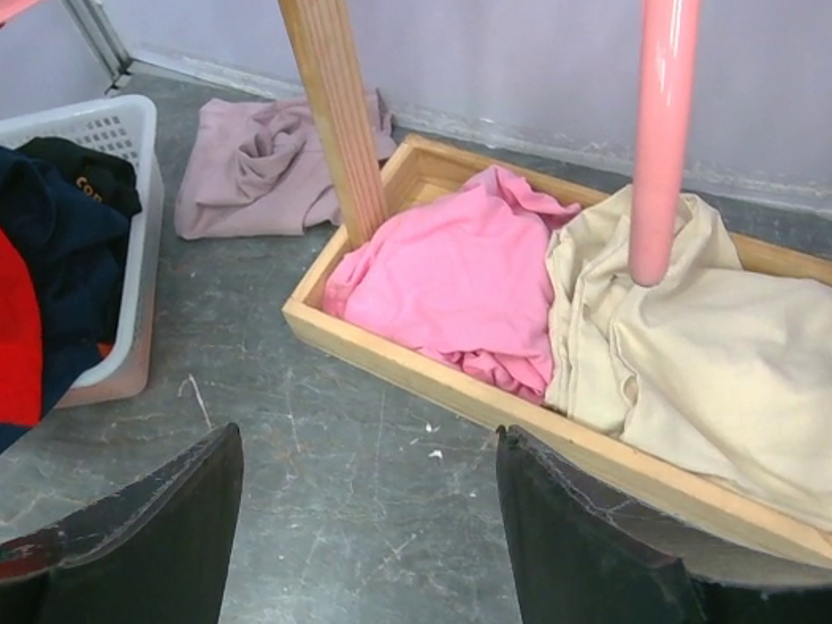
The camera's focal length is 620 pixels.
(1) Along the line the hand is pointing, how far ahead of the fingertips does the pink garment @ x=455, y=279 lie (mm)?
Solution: That'd be 326 millimetres.
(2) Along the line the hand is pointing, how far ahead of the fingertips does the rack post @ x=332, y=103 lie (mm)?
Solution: That'd be 352 millimetres.
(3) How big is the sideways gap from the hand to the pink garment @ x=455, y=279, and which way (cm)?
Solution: My estimate is 7.3 centimetres to the right.
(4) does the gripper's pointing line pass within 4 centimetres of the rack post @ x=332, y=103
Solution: no
